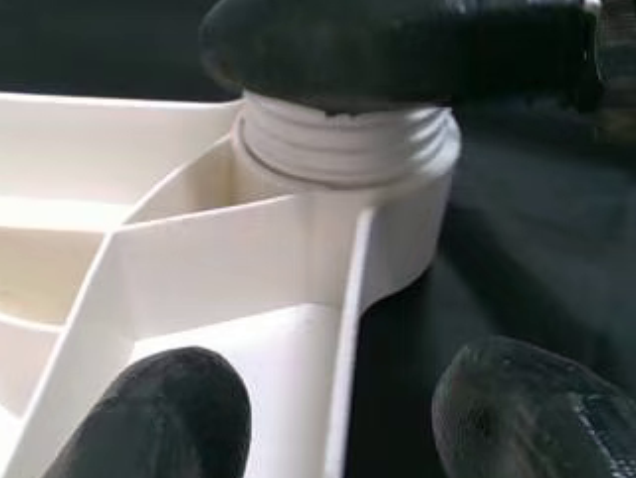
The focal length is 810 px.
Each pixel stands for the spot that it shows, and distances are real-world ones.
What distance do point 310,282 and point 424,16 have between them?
0.08 m

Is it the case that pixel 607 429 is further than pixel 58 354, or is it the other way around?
pixel 58 354

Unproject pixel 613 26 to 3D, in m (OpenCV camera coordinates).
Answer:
(0.049, -0.035, 0.142)

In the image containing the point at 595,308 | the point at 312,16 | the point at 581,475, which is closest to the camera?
the point at 581,475

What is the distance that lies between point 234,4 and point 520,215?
4.78 inches

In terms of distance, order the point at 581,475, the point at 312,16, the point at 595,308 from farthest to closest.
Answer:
the point at 595,308
the point at 312,16
the point at 581,475

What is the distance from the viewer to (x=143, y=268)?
7.04 inches

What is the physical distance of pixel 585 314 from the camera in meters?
0.22

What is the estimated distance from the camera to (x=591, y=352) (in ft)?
0.67

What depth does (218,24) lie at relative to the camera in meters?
0.17

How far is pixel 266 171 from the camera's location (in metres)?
0.19

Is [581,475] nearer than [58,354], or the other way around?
[581,475]

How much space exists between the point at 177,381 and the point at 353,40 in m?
0.08

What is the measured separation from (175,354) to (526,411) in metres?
0.04

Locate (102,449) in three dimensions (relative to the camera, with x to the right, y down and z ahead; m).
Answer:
(-0.019, 0.018, 0.067)

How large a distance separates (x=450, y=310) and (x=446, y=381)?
0.391 feet

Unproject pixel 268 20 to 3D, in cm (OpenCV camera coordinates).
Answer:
(-1.0, -4.1, 15.8)

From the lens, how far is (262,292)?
19.4 centimetres

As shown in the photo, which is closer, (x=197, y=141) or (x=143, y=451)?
(x=143, y=451)

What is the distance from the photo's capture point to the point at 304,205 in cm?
18.5

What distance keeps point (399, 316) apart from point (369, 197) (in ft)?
0.14

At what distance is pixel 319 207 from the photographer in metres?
0.19

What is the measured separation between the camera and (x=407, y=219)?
0.648 feet
